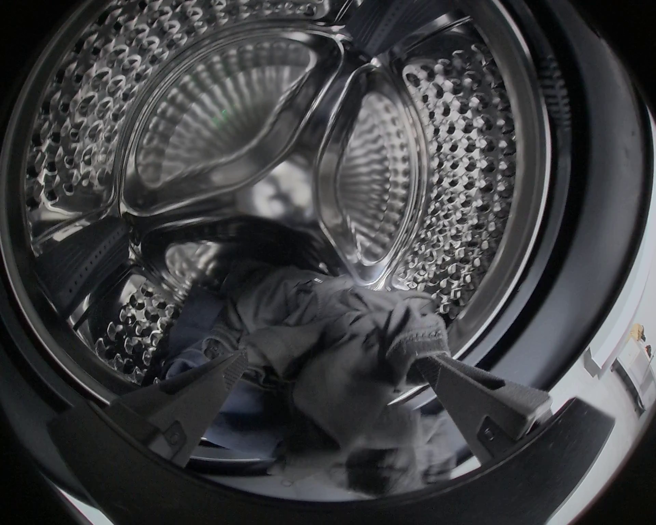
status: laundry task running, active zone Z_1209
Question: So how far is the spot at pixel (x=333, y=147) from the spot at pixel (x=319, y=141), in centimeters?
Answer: 2.3 cm.

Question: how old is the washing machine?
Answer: can't tell from a photo

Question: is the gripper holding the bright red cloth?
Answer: the cloth there is grey, not red

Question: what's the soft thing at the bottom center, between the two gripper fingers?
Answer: a crumpled grey garment

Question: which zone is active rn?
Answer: The active zone is Z_1209.

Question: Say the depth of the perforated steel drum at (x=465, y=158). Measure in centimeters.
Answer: 18.6 cm.

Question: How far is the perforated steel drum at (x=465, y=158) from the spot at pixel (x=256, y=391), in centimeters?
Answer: 36.2 cm.

